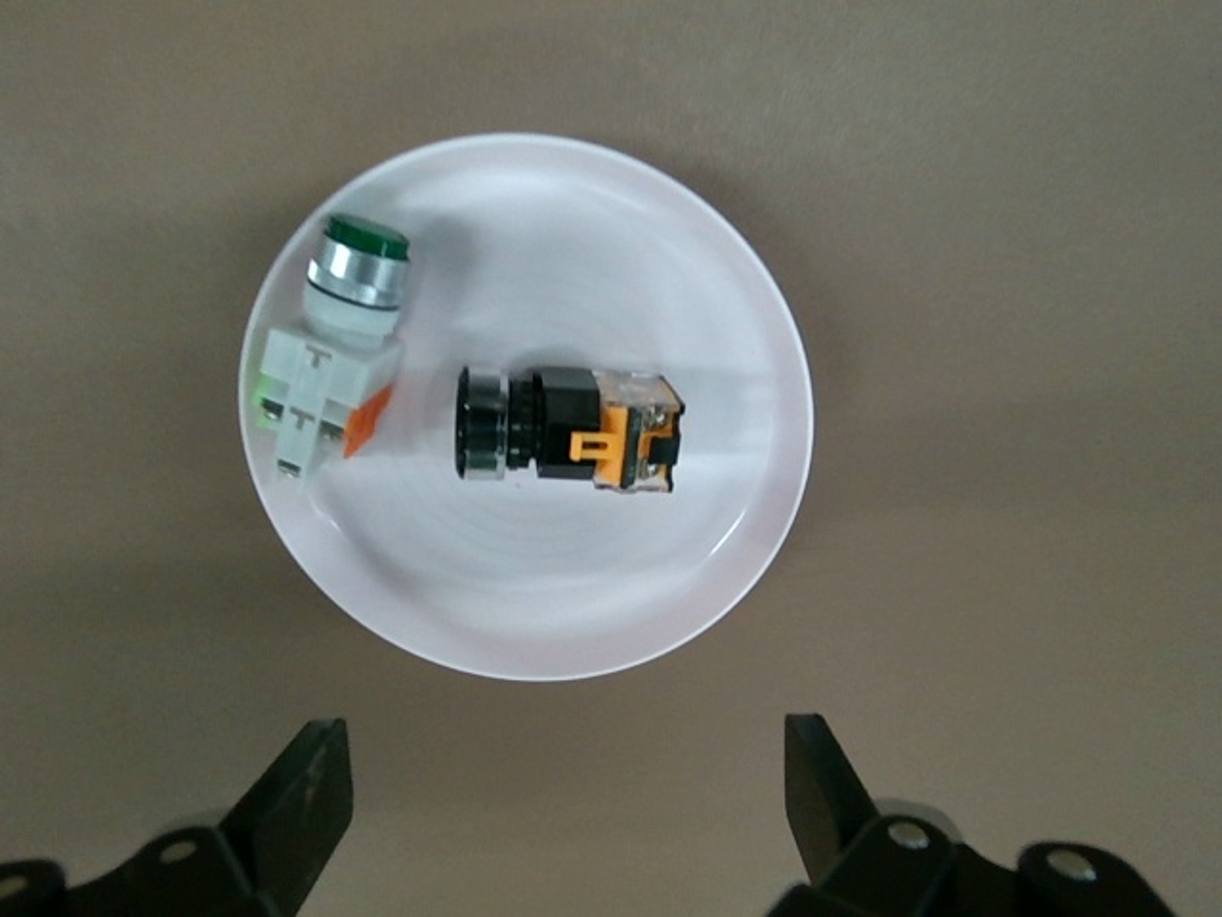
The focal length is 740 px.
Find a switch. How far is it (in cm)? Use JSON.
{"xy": [568, 425], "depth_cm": 21.4}
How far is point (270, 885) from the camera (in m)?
0.114
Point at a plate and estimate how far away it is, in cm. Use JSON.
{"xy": [571, 591], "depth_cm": 27.8}
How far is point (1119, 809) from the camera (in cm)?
31.3
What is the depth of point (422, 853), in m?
0.330
